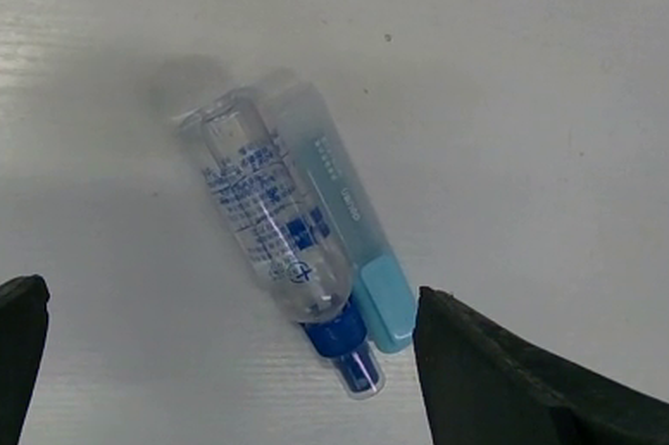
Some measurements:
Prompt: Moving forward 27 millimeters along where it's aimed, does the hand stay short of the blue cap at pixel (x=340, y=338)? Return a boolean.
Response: True

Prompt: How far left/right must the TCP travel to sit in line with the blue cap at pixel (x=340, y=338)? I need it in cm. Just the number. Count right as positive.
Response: 3.9

